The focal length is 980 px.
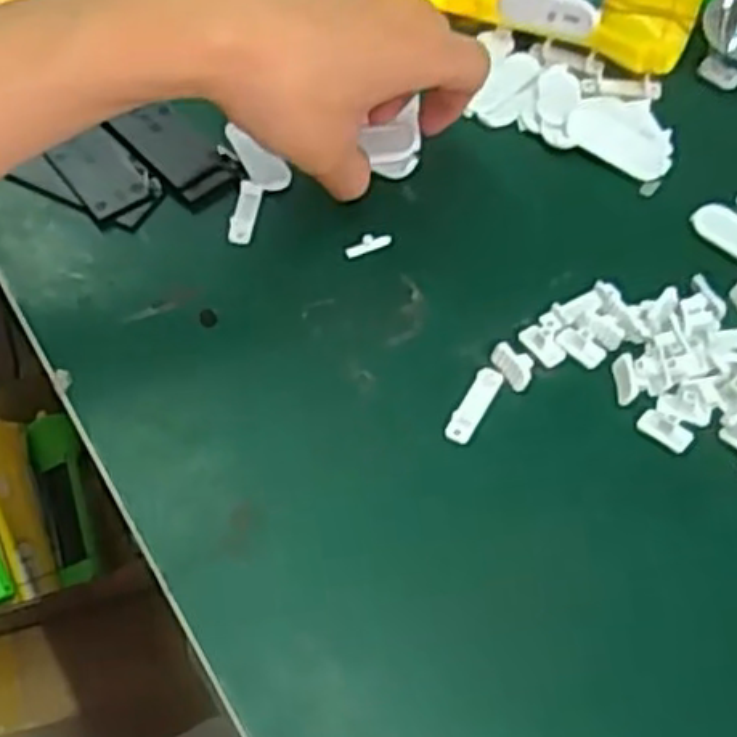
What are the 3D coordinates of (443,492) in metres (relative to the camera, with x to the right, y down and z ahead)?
(0.028, 0.049, 0.380)

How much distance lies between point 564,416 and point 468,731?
13.4 centimetres

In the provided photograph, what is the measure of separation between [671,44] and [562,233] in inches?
5.12

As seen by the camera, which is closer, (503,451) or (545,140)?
(503,451)

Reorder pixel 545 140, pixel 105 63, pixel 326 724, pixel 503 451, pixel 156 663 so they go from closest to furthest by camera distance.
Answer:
pixel 326 724 < pixel 105 63 < pixel 503 451 < pixel 545 140 < pixel 156 663

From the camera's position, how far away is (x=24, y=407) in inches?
35.15

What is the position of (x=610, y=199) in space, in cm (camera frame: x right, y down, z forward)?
(10.7, -7.2, 47.4)

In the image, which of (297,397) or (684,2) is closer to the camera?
(297,397)

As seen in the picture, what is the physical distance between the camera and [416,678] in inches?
13.36

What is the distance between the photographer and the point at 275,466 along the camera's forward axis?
1.262ft

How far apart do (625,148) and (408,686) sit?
0.277m

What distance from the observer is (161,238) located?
45.4cm

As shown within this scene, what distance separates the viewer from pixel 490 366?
0.410 meters

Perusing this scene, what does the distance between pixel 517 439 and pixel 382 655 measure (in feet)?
0.343

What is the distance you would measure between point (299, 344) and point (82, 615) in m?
0.544

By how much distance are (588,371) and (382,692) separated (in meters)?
0.159

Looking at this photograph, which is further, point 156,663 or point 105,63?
point 156,663

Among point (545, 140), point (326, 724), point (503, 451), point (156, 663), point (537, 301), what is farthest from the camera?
point (156, 663)

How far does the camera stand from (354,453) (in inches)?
15.28

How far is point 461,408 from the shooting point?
15.47 inches

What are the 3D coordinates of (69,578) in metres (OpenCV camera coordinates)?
(-0.260, 0.183, 0.810)

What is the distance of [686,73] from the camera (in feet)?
1.726

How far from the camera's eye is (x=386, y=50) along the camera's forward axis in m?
0.392
